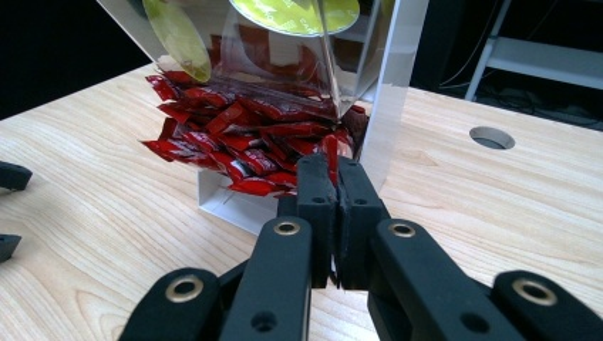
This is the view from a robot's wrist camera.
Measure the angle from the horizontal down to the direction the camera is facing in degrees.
40°
